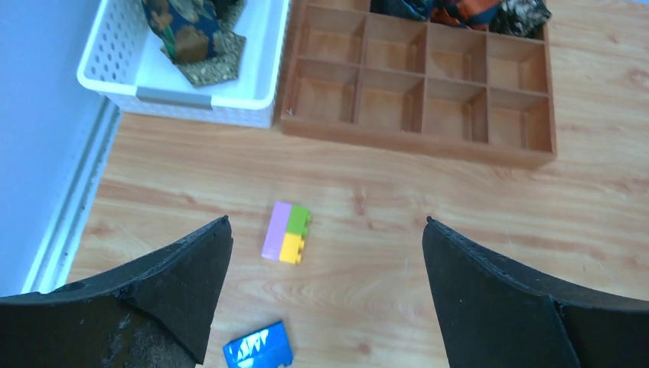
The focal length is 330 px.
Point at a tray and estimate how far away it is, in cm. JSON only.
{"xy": [428, 88], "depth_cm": 44.9}
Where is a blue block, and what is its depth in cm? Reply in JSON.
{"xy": [260, 350], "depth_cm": 33.8}
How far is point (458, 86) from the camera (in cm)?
43.7
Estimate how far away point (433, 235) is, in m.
0.134
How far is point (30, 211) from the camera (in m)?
0.392
